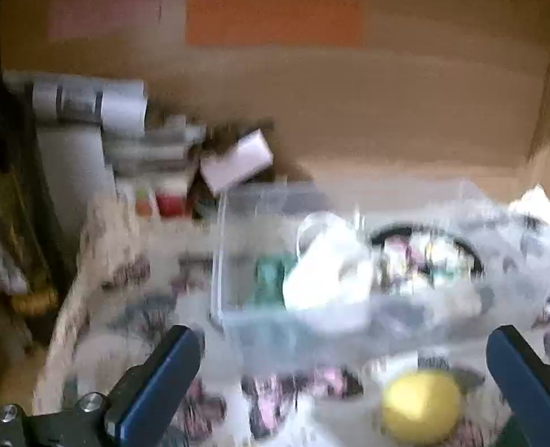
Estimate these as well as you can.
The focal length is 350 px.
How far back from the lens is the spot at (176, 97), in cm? About 37.8 cm.
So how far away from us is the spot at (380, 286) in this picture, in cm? Around 23.7 cm.
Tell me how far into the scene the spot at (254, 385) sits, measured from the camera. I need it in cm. It's about 21.3 cm away.
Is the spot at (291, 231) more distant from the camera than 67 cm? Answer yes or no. no
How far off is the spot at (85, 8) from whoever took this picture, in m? 0.301 m or so.
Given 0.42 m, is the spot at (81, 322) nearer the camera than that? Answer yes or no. yes
